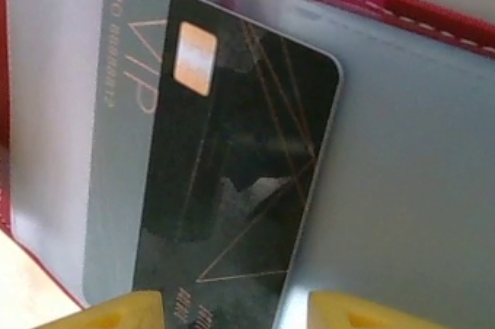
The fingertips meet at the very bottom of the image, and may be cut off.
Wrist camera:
- the black credit card seen at <217, 184> forward offset from the jaw tips along the approach axis: 19 mm.
- the black credit card seen at <217, 184> offset left or right of the gripper: Left 3 mm.
